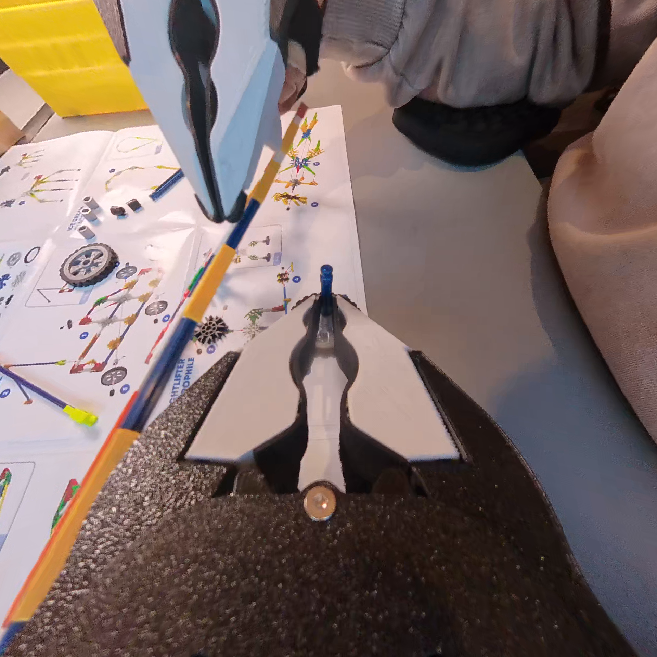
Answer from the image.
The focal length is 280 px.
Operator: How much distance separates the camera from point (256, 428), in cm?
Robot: Looks like 7.0 cm.
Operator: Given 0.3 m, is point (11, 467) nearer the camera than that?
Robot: Yes.
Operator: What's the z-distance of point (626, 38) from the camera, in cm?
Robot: It's 21.7 cm away.
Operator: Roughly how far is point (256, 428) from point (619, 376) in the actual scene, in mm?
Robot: Approximately 196 mm.
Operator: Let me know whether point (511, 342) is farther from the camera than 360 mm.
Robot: No.
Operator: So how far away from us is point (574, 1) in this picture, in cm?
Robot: It's about 21.2 cm away.
